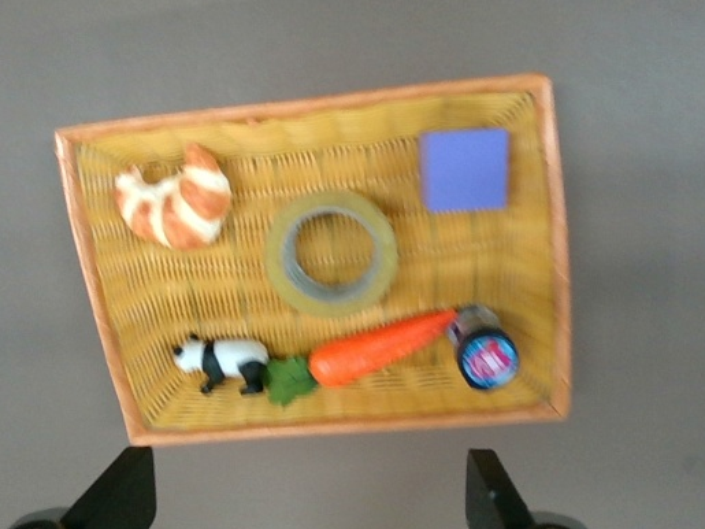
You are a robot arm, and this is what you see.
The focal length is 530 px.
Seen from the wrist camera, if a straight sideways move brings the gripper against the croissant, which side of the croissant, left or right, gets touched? right
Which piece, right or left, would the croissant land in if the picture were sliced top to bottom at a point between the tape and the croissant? left
